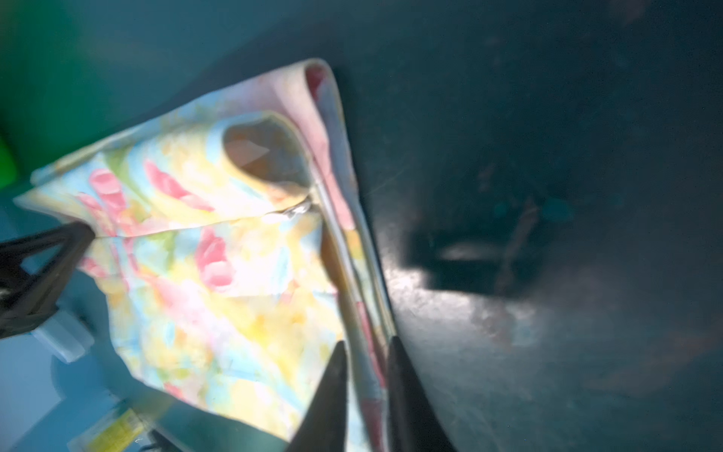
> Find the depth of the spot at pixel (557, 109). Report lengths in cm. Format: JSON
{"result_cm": 6.6}
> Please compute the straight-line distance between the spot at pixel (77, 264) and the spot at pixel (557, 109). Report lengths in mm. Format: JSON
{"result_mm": 366}
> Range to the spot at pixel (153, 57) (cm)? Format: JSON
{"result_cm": 12.9}
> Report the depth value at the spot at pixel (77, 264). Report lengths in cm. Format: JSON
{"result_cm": 23.7}
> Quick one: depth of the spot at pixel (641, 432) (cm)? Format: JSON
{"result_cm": 8.4}
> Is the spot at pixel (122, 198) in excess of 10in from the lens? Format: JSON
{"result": false}
